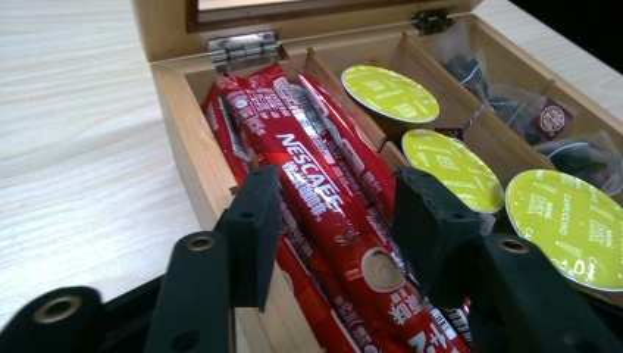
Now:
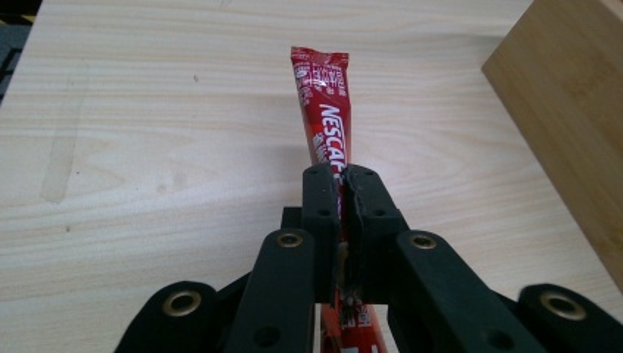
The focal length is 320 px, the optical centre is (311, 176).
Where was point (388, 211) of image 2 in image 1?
on the gripper
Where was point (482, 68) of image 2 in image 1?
[175, 163]
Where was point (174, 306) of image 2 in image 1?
on the gripper
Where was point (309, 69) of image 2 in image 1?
moved
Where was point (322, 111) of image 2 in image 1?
moved
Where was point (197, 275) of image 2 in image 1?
out of view
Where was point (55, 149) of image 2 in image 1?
out of view
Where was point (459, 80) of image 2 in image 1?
[139, 189]
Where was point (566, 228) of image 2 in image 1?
out of view
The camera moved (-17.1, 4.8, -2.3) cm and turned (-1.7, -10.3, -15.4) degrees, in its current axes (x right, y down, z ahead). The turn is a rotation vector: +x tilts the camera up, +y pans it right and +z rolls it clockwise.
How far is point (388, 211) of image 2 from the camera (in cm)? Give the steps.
In image 1: it moves with the camera, so can't triangulate
Depth by eye ≈ 7.8 cm
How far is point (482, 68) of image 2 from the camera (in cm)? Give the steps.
In image 1: (175, 163)
Lens distortion: small
With the camera's turn undone = (175, 163) rotated by (1.7, 10.3, 15.4) degrees = (247, 128)
Parallax in x = 247 - 482 = -235 px
Pixels from centre = 247 - 311 = -64 px
Depth = (focal length × move right - pixels from centre × move ahead) / parallax = (320 × (-17.1) - (-64) × (-2.3)) / (-235) = (-5472 - 147.2) / (-235) = -5619.2 / (-235) = 23.9 cm
